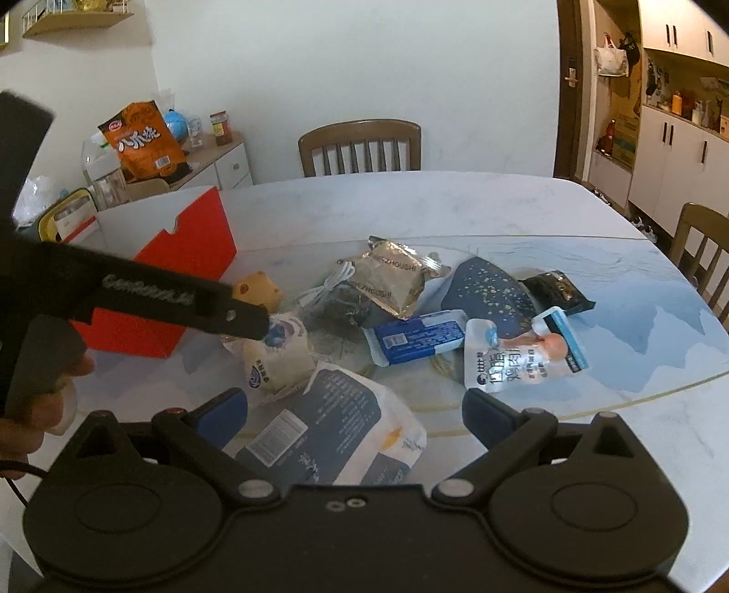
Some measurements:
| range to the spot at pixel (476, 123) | 43.7 in |
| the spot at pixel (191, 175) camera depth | 32.1 in |
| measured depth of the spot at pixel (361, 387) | 8.3 in |
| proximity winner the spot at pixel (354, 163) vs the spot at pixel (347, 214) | The spot at pixel (347, 214) |
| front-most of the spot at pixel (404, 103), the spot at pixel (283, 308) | The spot at pixel (283, 308) |
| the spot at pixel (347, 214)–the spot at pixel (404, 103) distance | 33.7 in |
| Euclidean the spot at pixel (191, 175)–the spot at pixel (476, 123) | 40.6 in |
